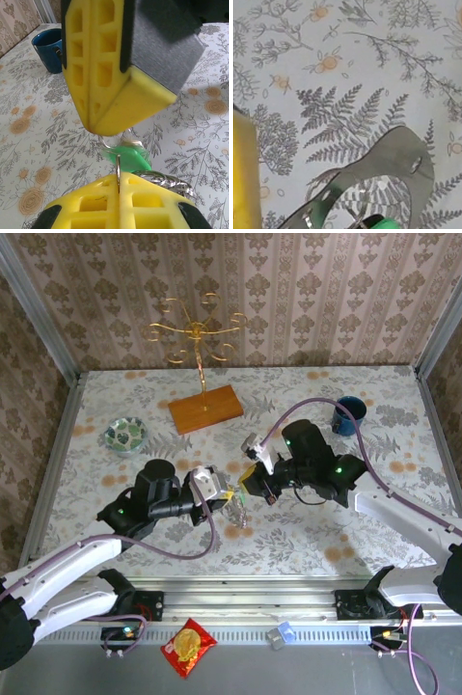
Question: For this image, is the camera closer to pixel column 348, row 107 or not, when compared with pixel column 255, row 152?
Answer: no

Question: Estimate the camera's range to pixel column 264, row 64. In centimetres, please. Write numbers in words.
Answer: thirty-nine centimetres

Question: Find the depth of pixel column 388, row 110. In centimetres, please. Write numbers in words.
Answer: thirty-four centimetres

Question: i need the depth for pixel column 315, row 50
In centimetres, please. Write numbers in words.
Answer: thirty-eight centimetres

